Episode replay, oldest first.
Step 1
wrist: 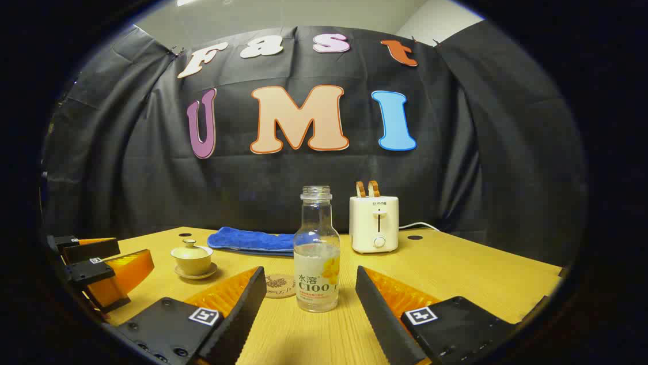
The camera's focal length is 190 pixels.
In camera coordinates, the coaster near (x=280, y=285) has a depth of 12.6in.
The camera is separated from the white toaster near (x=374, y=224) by 20.2in.
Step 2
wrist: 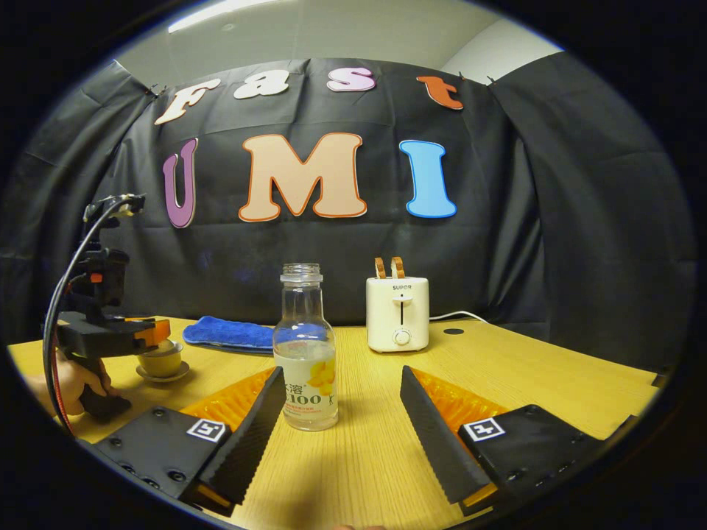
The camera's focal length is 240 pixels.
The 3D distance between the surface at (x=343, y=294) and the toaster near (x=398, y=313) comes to 11.1in.
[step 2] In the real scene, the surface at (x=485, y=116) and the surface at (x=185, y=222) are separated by 54.7in, point to point.
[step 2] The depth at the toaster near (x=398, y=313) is 19.8in.
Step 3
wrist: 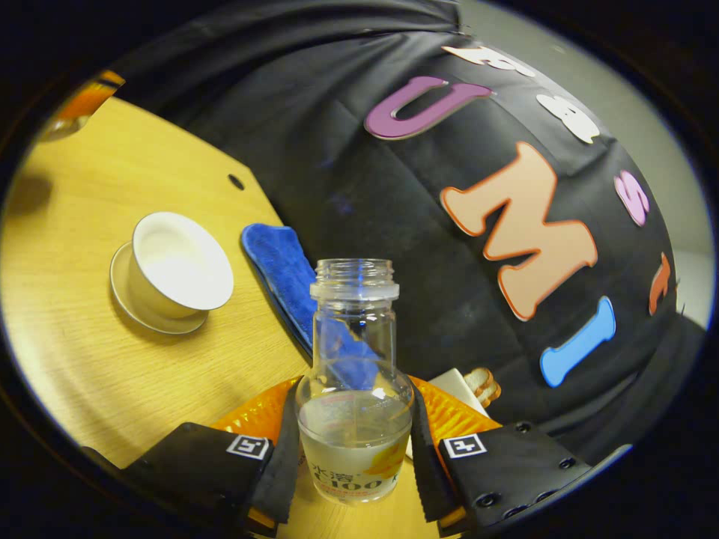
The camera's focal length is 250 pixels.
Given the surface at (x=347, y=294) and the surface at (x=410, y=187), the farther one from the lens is the surface at (x=410, y=187).
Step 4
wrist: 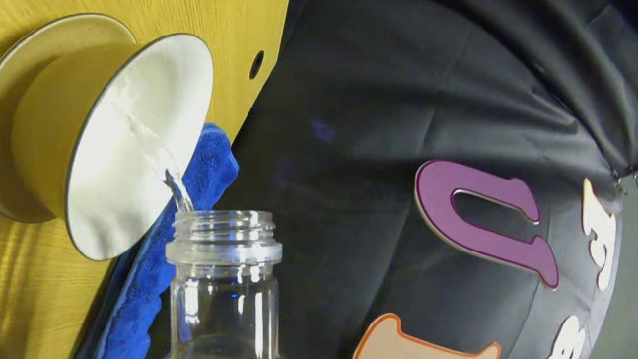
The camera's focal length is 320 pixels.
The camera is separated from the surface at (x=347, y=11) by 25.1in.
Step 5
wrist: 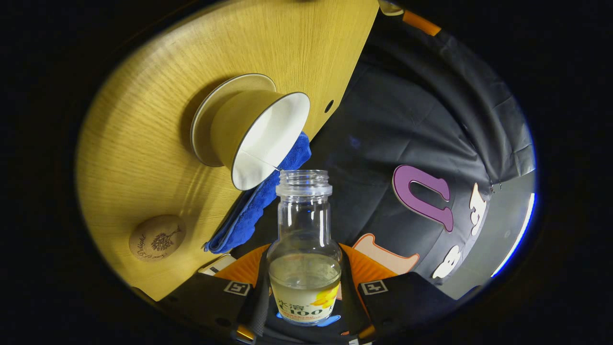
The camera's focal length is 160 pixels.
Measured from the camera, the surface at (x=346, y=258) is 4.0in away.
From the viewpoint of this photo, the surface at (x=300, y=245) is 3.9in away.
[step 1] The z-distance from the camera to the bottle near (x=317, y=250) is 9.2in.
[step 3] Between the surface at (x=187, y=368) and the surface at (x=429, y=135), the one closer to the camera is the surface at (x=187, y=368).
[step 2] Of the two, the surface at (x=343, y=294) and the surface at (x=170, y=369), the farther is the surface at (x=343, y=294).
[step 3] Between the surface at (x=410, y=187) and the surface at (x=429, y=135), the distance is 6.7in.
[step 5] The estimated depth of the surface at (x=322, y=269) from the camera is 3.5in.
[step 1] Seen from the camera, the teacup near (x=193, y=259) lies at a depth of 10.8in.
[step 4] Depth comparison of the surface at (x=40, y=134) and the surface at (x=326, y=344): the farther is the surface at (x=326, y=344).
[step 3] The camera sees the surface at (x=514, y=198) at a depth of 20.0in.
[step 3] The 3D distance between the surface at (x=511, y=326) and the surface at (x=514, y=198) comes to 15.4in.
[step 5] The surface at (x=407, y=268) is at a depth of 18.4in.
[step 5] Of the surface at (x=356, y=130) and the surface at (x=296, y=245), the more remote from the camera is the surface at (x=356, y=130).
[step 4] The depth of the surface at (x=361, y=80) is 24.7in.
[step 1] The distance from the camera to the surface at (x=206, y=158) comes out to 29.4in.
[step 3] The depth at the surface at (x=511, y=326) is 20.7in.
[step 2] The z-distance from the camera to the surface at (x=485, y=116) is 30.0in.
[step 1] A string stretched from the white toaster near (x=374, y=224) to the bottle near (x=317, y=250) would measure 12.7in.
